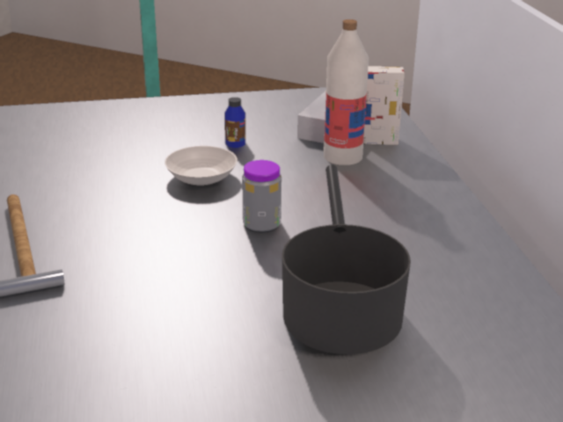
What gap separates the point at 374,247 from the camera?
136.8 cm

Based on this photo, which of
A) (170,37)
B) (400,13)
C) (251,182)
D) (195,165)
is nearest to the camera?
(251,182)

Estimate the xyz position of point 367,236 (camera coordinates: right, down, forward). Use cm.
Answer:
(14.2, 4.3, 136.7)

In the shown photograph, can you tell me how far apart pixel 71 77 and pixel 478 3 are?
3240 mm

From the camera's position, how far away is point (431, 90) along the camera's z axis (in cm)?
216.9

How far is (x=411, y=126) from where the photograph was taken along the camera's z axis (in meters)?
2.025

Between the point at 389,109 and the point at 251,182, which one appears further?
the point at 389,109

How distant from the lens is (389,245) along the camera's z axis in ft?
4.409

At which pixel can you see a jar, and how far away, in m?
(261, 195), 1.527 m

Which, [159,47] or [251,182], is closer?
[251,182]

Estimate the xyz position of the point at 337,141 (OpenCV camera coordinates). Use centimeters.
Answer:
(12.2, -15.1, 180.7)

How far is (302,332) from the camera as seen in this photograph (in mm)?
1268

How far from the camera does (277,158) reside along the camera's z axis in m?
1.855

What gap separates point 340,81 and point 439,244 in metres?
0.427

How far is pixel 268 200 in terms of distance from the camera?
5.038 ft

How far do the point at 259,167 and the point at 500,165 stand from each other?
0.576 metres

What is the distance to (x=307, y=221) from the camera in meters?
1.610

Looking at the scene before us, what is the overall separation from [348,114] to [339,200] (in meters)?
0.399

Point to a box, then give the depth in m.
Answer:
[383,105], 1.879 m
